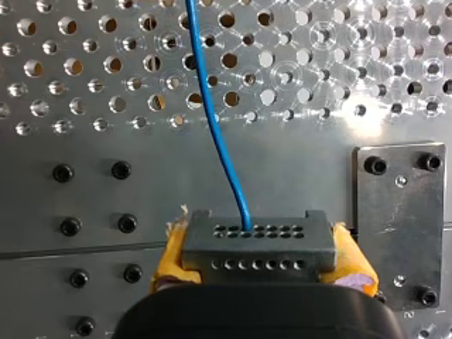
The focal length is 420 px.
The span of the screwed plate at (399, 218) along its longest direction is 10.0 cm.
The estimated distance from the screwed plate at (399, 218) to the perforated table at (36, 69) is 21.2 cm.
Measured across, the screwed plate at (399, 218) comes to 5.2 cm.
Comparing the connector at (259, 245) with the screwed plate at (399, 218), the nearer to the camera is the connector.
